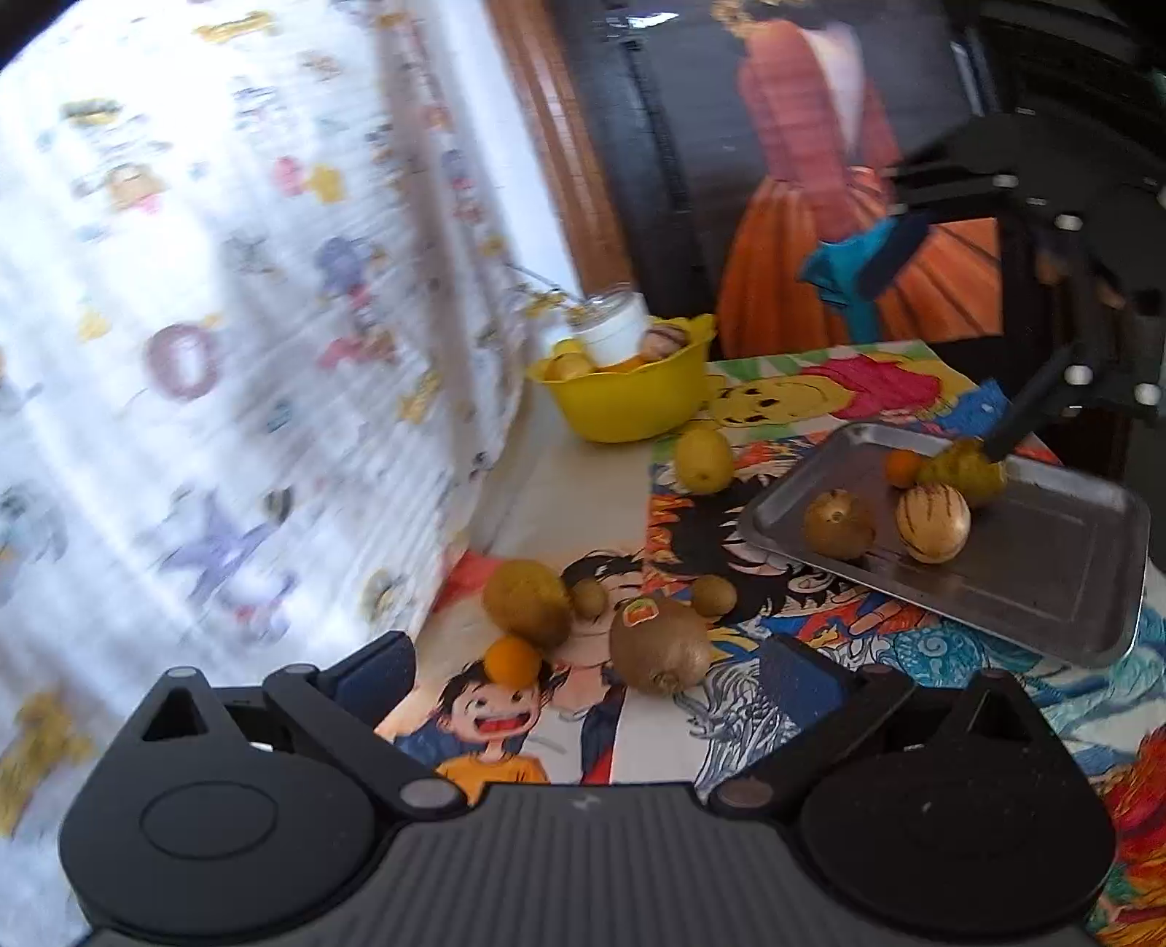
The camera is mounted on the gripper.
Would moving the small orange located at (511,662) rightward in the camera view bring it horizontally closer to the orange skirt located at (945,297)? Answer: yes
From the camera's angle, does the orange skirt located at (945,297) head right if it's pushed at the small orange located at (511,662)? Answer: no
Where would the metal tray located at (1050,567) land, bottom or top, once the image is given a quarter-turn clockwise? Answer: bottom
Which vertical edge of the frame is the closest one to the metal tray located at (1050,567), left or right? Answer: right
